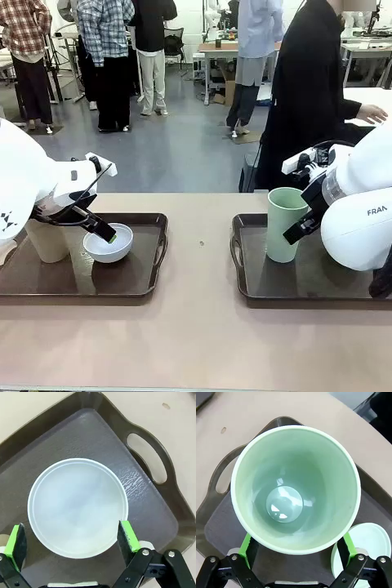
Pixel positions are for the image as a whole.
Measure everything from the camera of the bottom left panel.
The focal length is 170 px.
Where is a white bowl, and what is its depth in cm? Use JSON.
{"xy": [78, 505], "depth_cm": 22.1}
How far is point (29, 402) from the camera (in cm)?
26.9
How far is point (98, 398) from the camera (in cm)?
23.9
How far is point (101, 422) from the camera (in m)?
0.25
